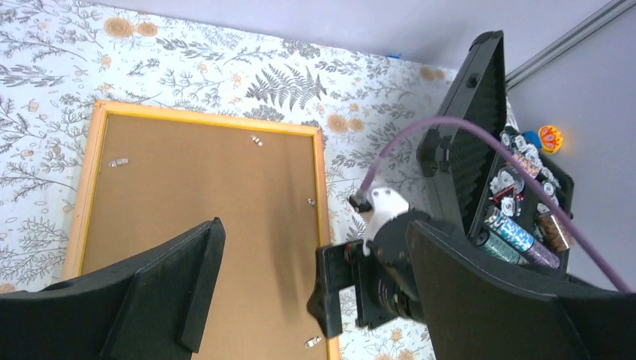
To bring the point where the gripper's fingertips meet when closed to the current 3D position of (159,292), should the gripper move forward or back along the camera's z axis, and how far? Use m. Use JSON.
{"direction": "back", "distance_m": 0.060}

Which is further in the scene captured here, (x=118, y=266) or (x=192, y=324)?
(x=192, y=324)

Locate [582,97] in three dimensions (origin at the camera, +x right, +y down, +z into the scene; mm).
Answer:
(597, -194, 724)

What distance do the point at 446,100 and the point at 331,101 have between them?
0.211 m

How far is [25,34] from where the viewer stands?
0.453 metres

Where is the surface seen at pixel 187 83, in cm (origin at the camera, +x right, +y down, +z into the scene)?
(-21.3, -16.1, 51.7)

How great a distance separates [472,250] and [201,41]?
581mm

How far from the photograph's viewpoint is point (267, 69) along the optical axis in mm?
583

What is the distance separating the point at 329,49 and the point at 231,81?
22.5 cm

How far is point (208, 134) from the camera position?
1.639ft

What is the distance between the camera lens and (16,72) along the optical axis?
1.417ft

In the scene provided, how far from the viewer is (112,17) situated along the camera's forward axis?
50.8 cm

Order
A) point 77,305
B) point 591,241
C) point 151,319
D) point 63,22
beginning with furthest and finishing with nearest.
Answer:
1. point 591,241
2. point 63,22
3. point 151,319
4. point 77,305

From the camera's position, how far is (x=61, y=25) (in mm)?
475

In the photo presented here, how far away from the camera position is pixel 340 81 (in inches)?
25.02

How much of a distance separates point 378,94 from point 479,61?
0.198 m

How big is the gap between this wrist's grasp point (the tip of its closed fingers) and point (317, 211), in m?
0.375

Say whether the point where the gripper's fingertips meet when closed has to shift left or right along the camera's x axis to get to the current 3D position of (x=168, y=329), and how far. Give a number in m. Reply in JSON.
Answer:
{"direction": "left", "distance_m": 0.043}

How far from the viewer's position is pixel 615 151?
67.3 cm

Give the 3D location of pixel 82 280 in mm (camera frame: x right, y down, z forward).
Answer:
(-58, 24, 78)

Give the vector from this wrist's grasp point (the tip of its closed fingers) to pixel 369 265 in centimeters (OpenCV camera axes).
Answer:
(5.6, 7.0, 20.0)

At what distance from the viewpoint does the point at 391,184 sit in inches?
23.49

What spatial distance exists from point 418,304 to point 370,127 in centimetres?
39.9

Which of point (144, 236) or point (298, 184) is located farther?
point (298, 184)

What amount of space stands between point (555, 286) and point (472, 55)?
22.68 inches

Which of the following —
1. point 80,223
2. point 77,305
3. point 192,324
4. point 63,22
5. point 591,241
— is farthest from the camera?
point 591,241

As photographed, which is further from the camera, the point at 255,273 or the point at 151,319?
the point at 255,273
